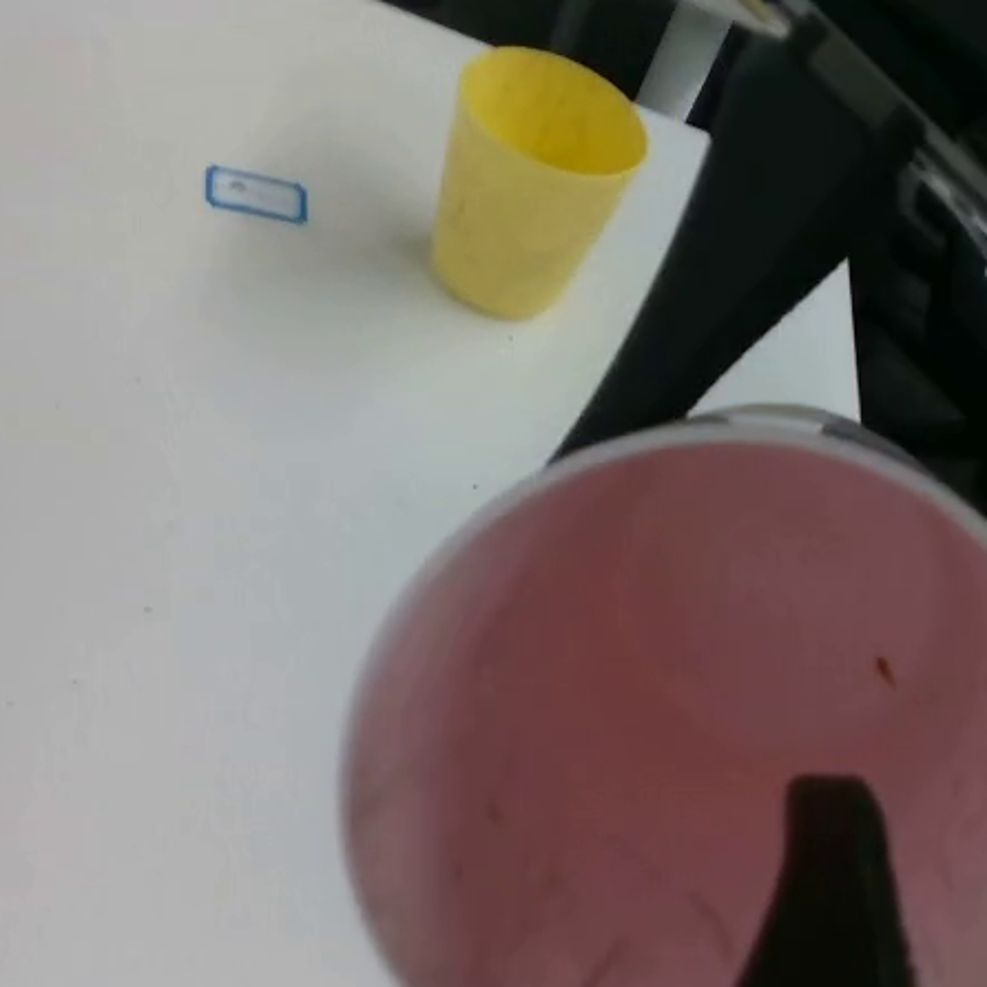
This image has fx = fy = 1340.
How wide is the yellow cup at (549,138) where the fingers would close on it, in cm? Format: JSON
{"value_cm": 6.5}
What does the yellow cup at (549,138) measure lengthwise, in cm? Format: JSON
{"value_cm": 10.1}
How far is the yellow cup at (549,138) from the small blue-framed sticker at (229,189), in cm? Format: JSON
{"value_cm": 13.0}
